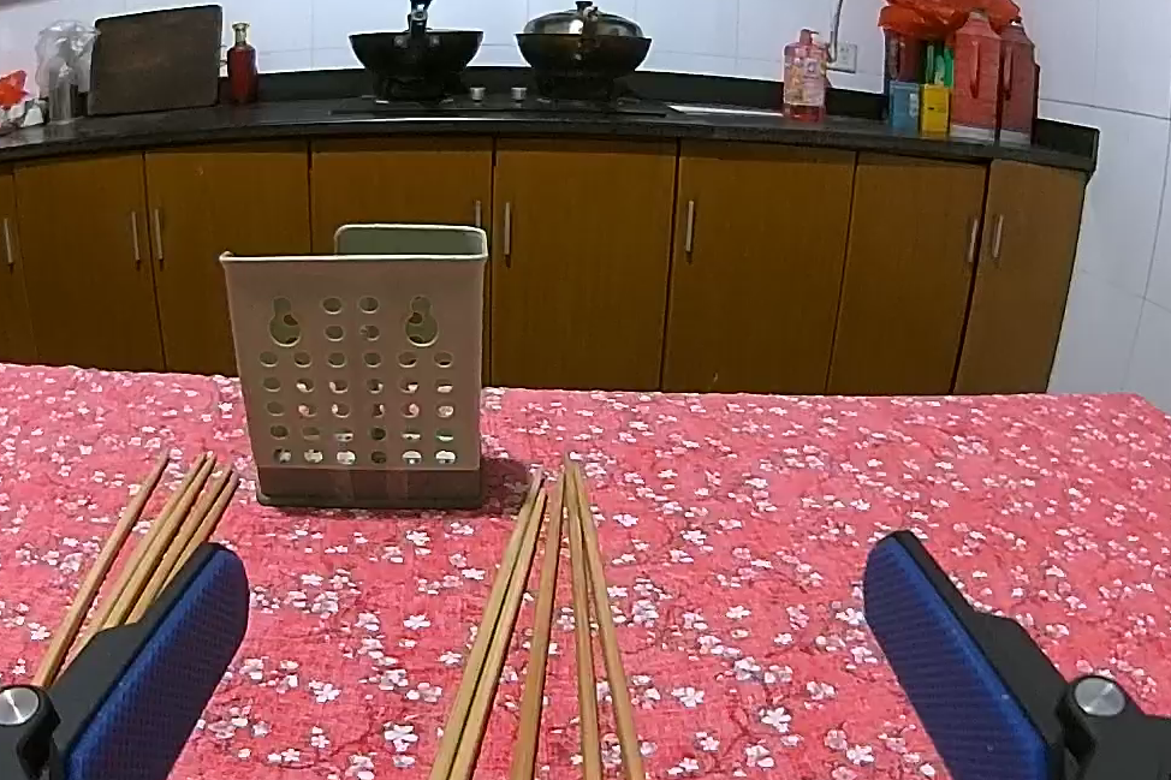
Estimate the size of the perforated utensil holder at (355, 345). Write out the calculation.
True size ≈ 15.6 cm
Edges: (354, 225), (354, 505)
Apparent size = 505 - 225 = 280 px
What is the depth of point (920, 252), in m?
1.622
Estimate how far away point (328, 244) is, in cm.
149.5
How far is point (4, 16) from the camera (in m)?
1.707
